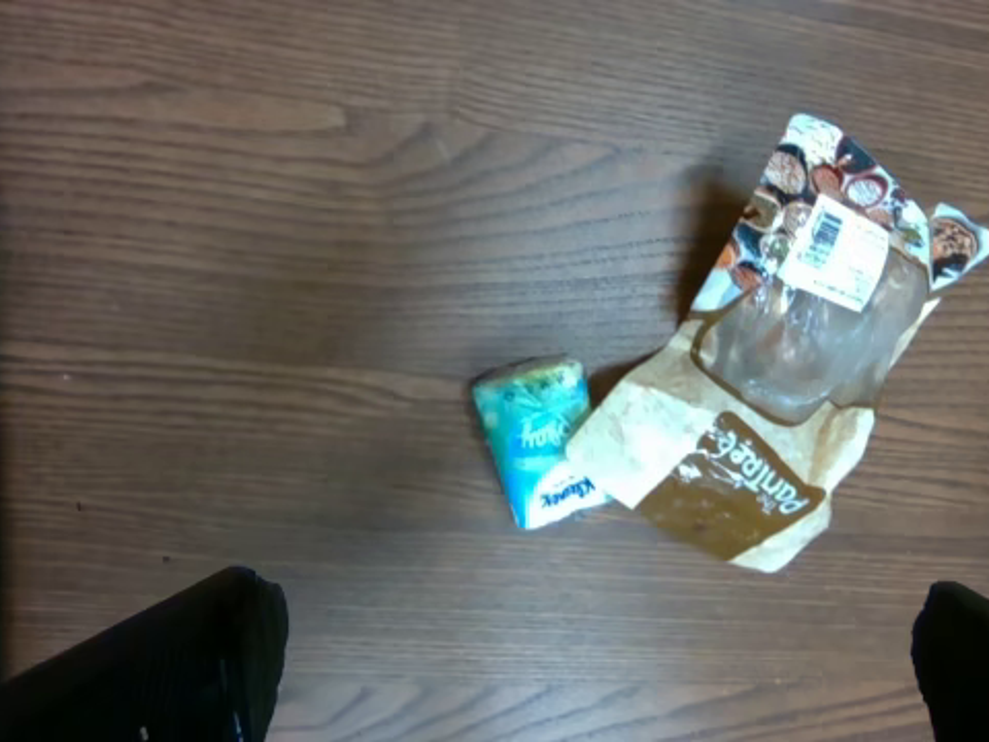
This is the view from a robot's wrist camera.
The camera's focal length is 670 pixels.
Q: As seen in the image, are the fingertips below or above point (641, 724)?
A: Above
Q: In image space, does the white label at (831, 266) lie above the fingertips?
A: Yes
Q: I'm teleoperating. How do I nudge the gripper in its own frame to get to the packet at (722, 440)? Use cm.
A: 5.8 cm right, 8.9 cm down, 19.0 cm forward
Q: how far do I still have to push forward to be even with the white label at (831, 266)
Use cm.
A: 21.6 cm
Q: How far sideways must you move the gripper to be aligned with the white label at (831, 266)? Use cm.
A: 10.4 cm right
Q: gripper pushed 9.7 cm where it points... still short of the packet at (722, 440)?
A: Yes
